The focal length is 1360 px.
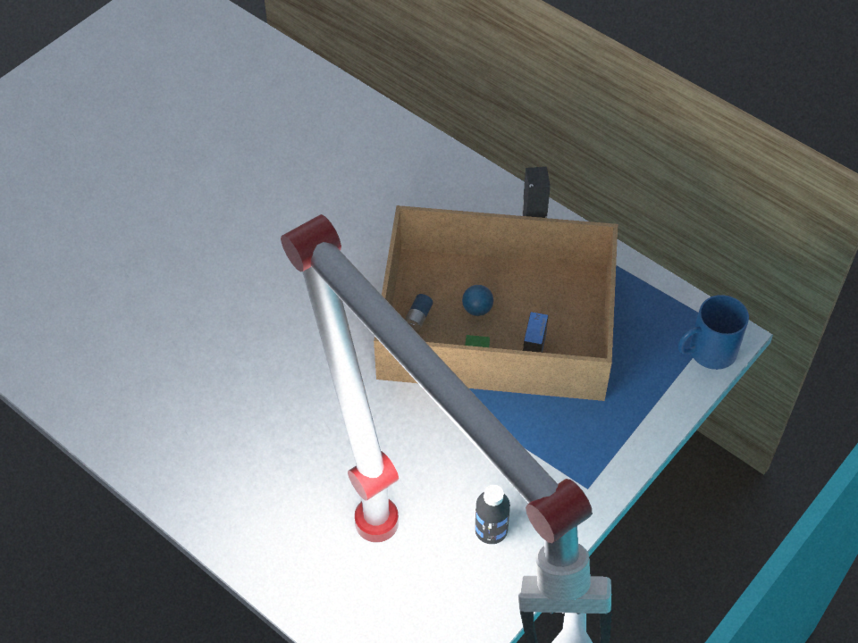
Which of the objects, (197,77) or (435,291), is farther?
(197,77)

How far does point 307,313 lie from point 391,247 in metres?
0.204

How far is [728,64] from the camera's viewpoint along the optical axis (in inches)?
161.55

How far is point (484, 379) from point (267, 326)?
41.3 cm

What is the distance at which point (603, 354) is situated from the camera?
7.835 ft

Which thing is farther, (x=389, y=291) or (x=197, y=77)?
(x=197, y=77)

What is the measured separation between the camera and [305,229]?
1756 millimetres

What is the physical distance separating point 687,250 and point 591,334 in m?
0.572

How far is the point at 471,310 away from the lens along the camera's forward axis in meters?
2.439

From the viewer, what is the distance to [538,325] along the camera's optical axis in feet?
7.811

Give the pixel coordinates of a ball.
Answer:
[477, 300]

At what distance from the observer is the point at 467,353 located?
2.297 meters

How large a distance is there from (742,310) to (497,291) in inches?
17.39

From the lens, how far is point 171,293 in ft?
8.232

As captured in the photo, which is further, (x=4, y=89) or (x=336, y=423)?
(x=4, y=89)

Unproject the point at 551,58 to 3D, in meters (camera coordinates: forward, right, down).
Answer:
(2.812, 0.253, -0.542)

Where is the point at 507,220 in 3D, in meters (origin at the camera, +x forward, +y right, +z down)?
(2.458, 0.141, -0.183)

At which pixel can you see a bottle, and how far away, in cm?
(492, 515), 213.9 cm

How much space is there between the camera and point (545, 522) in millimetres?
1609
